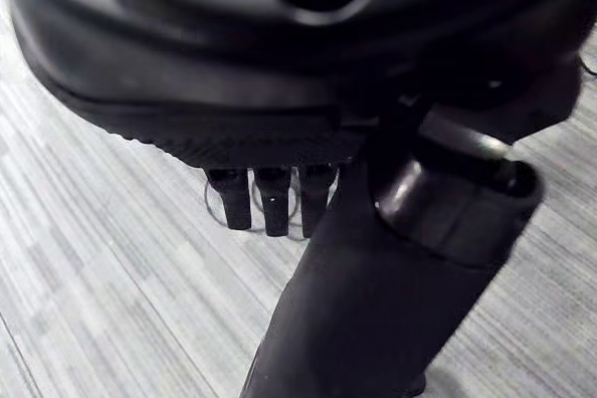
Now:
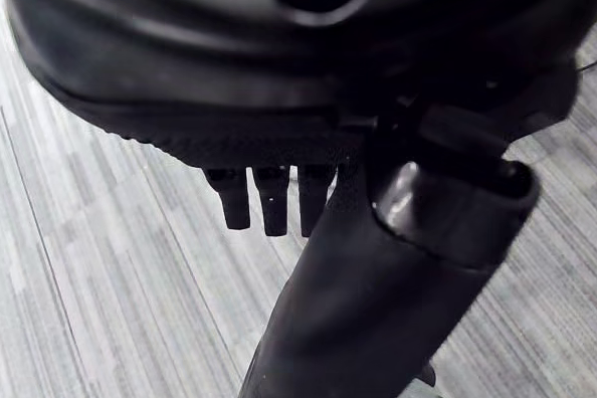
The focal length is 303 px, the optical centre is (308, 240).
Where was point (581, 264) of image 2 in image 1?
[533, 248]
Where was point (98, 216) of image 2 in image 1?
[69, 302]
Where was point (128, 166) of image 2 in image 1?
[92, 245]
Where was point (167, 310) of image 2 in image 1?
[157, 382]
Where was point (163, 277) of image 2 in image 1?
[147, 350]
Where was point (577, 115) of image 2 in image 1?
hidden
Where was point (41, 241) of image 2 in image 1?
[12, 341]
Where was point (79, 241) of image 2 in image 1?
[53, 331]
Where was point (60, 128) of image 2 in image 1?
[16, 222]
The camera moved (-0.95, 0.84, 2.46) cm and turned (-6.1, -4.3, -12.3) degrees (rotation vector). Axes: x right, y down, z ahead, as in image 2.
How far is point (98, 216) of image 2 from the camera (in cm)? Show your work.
Same point in image 1: (69, 302)
Lens distortion: small
With the camera's turn undone = (69, 302) rotated by (6.1, 4.3, 12.3) degrees = (101, 220)
Shift in y = 220 - 216 = 4 px, too small to triangulate
Depth by eye ≈ 76.5 cm
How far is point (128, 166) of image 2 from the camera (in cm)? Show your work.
Same point in image 1: (92, 245)
Lens distortion: small
With the camera's turn undone = (92, 245) rotated by (6.1, 4.3, 12.3) degrees = (129, 171)
Shift in y = 171 - 166 = 5 px, too small to triangulate
Depth by eye ≈ 77.5 cm
